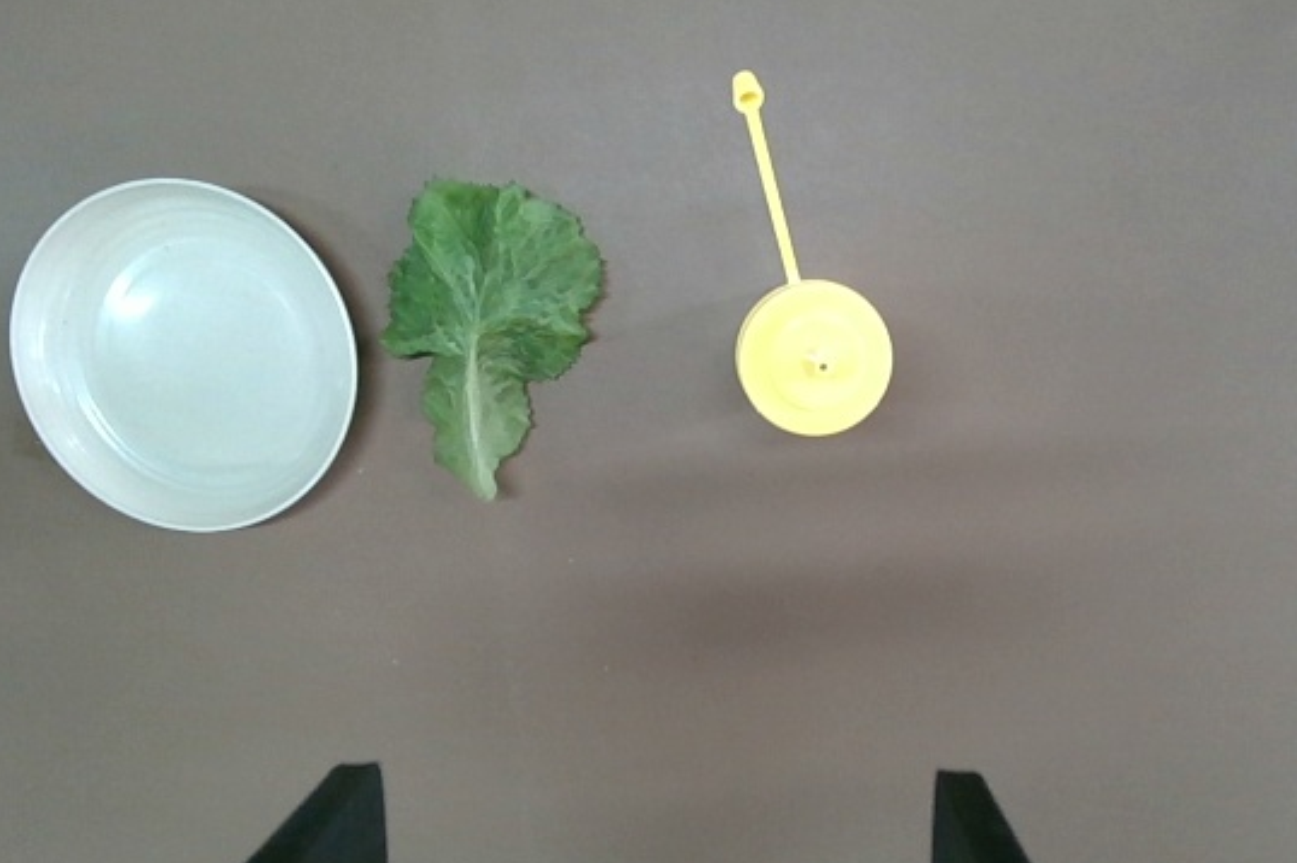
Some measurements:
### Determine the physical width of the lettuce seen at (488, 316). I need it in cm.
11.1 centimetres

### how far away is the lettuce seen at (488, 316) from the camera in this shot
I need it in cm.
51.8 centimetres

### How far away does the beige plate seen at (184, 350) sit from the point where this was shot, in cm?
54.1 centimetres

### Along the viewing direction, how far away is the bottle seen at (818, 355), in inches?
14.2 inches

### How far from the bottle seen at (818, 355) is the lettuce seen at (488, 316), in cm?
23.3 centimetres

